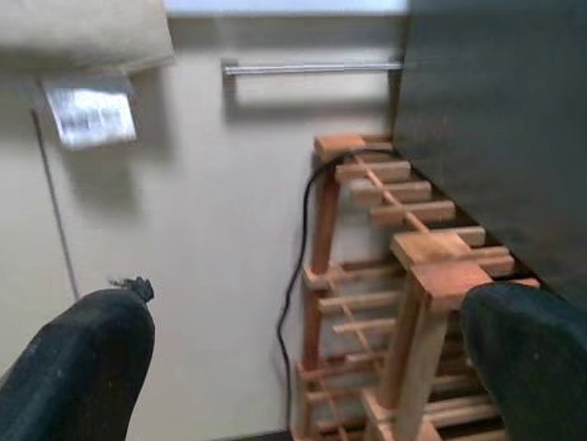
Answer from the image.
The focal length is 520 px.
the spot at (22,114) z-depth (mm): 471
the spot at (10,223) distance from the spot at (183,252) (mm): 190
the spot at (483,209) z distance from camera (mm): 406
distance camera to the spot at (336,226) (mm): 643
